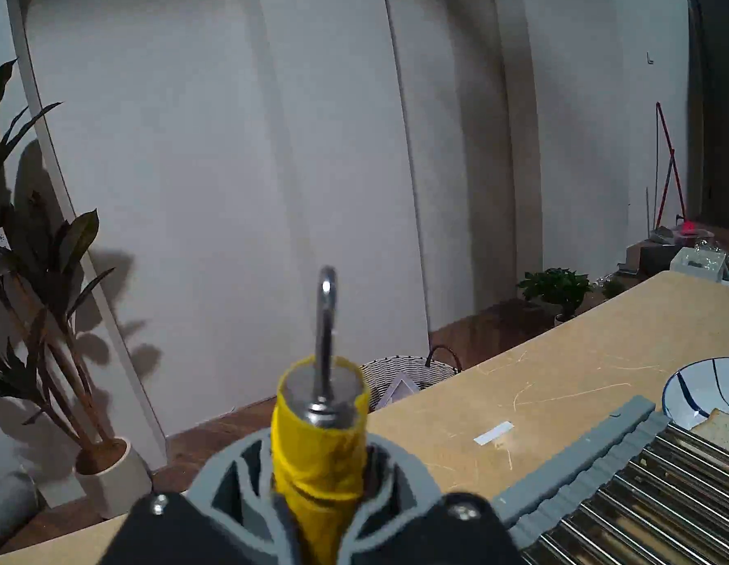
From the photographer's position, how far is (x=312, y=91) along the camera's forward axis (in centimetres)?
142.6

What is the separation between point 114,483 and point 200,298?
2.493ft

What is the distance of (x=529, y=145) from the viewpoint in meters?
2.06

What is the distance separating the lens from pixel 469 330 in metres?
2.15

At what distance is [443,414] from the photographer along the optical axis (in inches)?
16.43

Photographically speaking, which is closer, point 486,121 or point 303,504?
point 303,504

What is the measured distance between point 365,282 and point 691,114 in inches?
139.81

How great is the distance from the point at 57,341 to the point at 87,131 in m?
0.74

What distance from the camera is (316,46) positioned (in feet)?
4.58

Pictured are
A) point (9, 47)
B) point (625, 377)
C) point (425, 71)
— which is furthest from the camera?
point (425, 71)

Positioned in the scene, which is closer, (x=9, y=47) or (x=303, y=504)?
(x=303, y=504)

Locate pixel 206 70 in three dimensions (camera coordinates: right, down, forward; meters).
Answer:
(-0.572, -0.796, 1.398)

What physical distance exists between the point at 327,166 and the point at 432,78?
774mm

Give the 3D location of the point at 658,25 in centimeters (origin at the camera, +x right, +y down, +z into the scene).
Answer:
(232.8, -201.8, 274.6)

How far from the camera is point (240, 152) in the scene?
151.9 cm

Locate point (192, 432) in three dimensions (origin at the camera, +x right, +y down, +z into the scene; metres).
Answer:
(-0.763, 0.667, 1.642)

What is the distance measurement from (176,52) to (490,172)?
158.7 centimetres

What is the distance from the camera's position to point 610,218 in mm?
2410

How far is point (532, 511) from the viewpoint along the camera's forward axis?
20.8 centimetres

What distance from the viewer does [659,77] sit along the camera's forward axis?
283.1cm

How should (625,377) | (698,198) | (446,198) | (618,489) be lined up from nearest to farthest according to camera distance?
1. (618,489)
2. (625,377)
3. (446,198)
4. (698,198)

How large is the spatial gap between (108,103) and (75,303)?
0.72 m

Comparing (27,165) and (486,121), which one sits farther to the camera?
(486,121)
